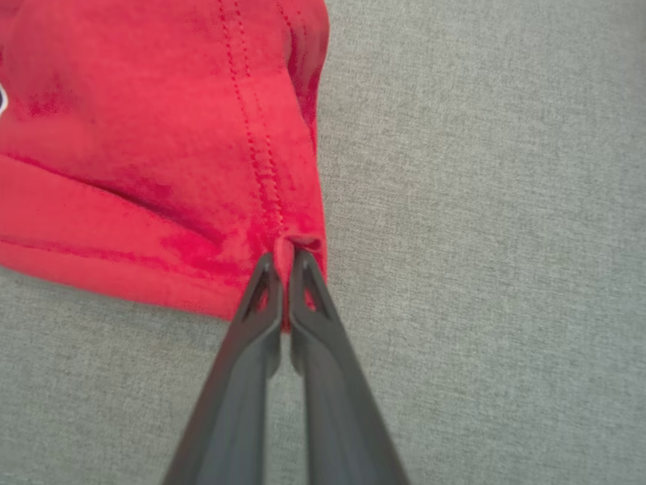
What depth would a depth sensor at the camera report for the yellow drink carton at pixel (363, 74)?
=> This image doesn't seem to have a yellow drink carton in it.
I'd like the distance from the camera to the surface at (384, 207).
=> 0.172 m
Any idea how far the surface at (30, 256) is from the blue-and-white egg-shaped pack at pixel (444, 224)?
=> I can't spot any blue-and-white egg-shaped pack.
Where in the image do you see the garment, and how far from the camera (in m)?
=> (123, 131), 0.106 m
